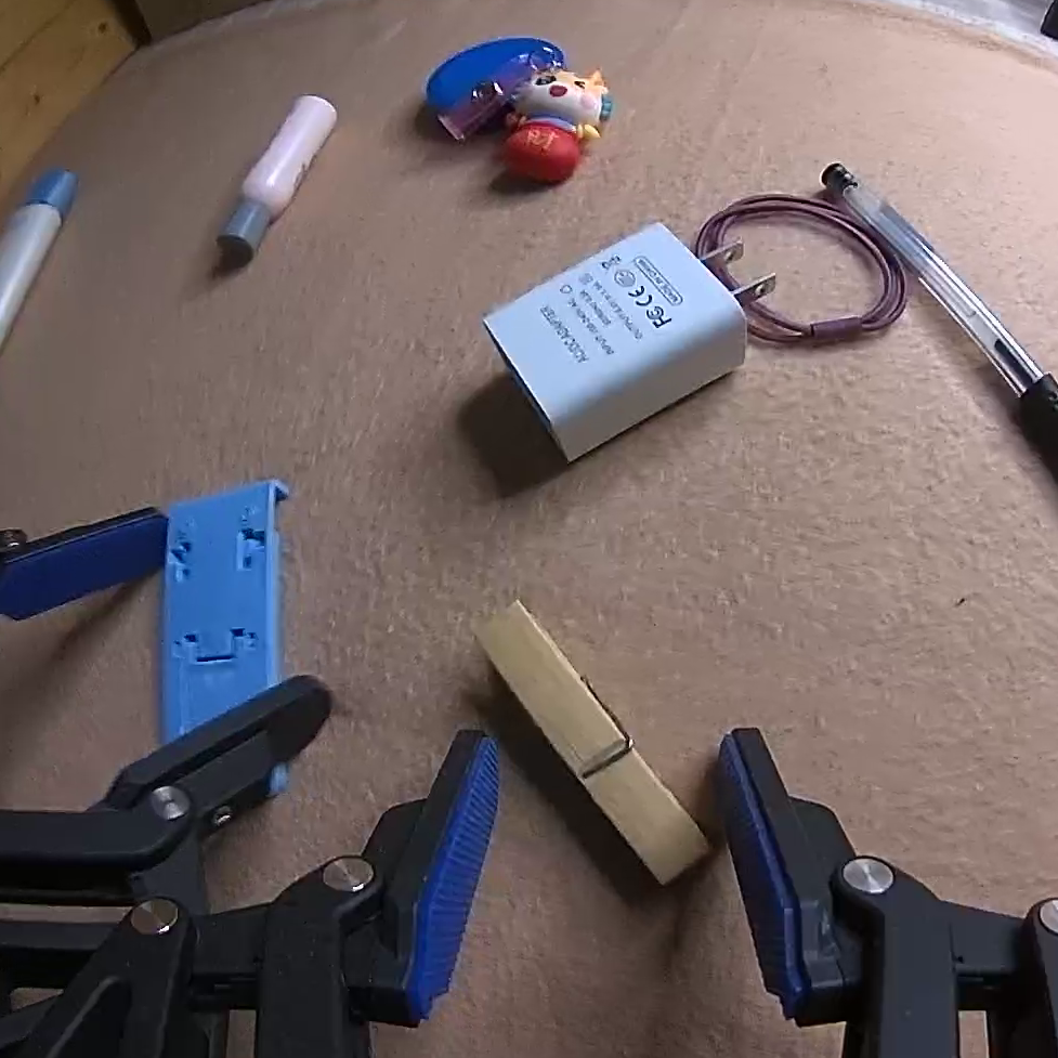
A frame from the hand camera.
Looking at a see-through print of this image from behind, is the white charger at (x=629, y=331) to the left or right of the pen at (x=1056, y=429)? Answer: right
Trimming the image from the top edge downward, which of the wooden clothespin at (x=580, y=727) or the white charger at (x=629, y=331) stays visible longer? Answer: the wooden clothespin
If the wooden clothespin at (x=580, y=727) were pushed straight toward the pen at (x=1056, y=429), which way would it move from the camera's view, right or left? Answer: right
